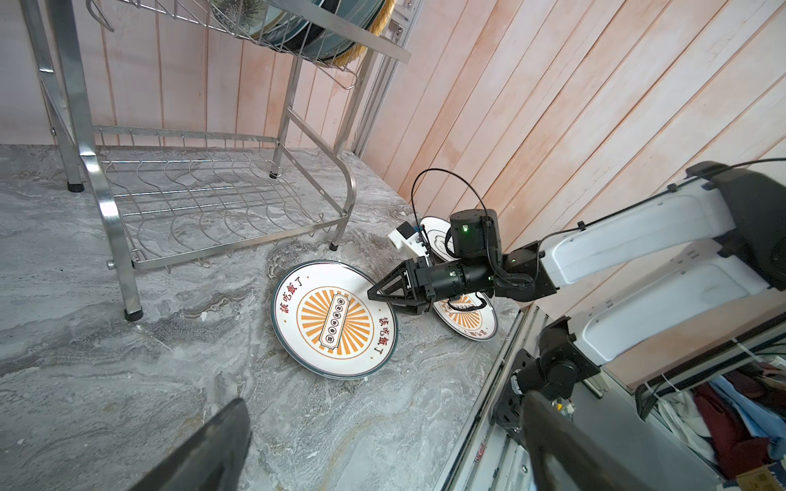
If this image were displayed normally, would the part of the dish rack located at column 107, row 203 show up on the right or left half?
left

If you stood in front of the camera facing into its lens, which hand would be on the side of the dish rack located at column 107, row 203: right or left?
right

